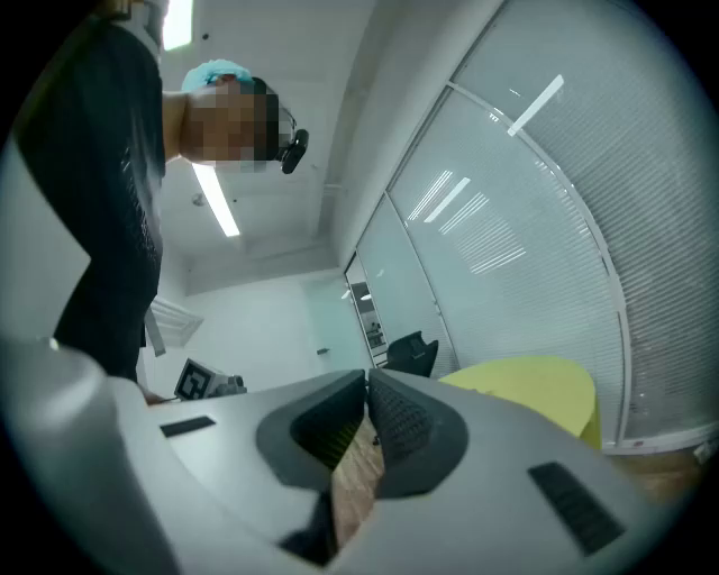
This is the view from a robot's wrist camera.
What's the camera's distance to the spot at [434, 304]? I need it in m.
About 1.311 meters
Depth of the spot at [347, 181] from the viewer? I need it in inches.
About 90.0 inches
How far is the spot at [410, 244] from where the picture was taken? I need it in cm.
About 144.3 centimeters
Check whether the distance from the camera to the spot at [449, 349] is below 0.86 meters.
No
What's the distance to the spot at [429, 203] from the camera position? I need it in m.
About 1.160 meters
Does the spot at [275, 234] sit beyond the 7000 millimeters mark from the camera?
No
